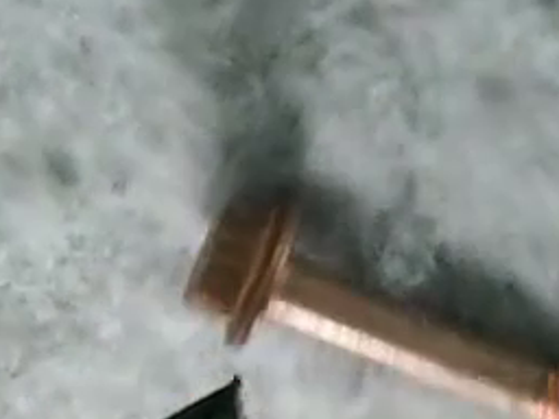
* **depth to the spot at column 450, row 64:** 117 mm.
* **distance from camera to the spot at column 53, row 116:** 133 mm.
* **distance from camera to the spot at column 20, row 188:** 141 mm.
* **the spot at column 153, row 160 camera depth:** 133 mm.
